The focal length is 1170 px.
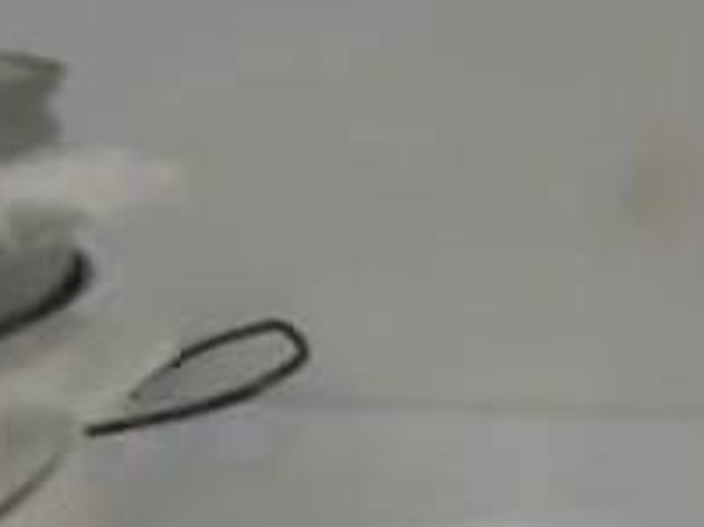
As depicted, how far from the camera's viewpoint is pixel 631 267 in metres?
0.68

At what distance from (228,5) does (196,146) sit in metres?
0.08

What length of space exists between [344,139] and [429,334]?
12.5 centimetres

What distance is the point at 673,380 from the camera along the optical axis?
0.69 metres

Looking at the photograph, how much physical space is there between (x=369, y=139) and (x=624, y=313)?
180 mm

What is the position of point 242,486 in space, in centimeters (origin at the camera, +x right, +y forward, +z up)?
(-5.4, 62.1, -11.6)

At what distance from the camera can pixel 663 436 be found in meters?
0.65

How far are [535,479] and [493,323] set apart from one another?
0.12 meters

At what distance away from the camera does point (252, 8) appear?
689mm

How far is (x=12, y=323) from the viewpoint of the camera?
38.6cm

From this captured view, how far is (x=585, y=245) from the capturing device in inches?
26.74

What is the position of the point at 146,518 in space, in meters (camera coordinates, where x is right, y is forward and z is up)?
(-0.097, 0.591, -0.125)

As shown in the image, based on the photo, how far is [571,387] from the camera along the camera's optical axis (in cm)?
70.0

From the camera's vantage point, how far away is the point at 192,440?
0.68 metres

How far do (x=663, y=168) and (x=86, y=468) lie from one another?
36.6 cm

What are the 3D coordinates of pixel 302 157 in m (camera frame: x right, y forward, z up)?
(-0.025, 0.702, 0.060)

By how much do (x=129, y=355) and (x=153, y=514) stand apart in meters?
0.20

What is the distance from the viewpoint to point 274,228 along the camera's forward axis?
715 millimetres
